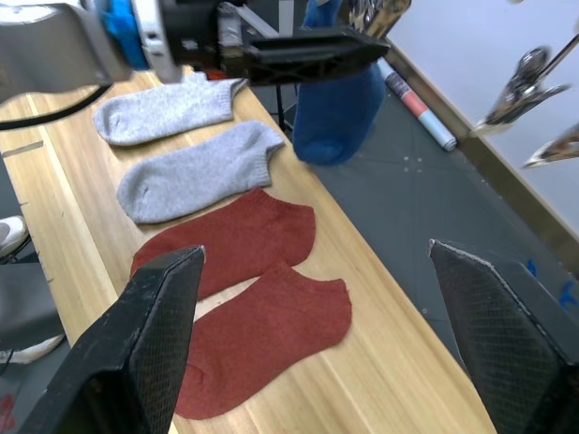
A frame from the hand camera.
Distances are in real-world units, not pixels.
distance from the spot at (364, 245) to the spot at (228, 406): 20.2 centimeters
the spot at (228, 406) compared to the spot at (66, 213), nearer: the spot at (228, 406)
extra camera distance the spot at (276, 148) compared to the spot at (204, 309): 7.4 centimeters
